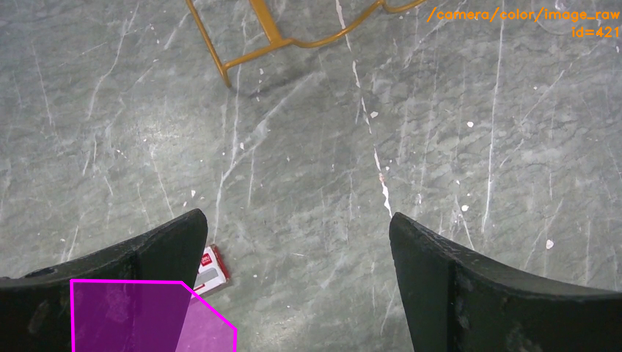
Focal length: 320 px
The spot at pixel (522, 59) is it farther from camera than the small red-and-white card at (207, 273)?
Yes
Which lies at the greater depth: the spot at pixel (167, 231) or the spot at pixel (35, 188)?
The spot at pixel (35, 188)
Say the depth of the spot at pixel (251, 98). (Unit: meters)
0.329 m
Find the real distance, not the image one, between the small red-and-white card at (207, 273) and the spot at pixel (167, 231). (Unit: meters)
0.197 m
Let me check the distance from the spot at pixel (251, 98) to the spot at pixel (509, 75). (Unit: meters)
0.298 m
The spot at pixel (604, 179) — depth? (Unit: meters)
0.364 m
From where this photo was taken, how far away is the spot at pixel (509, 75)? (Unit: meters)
0.366 m
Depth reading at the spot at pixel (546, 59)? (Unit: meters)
0.375 m
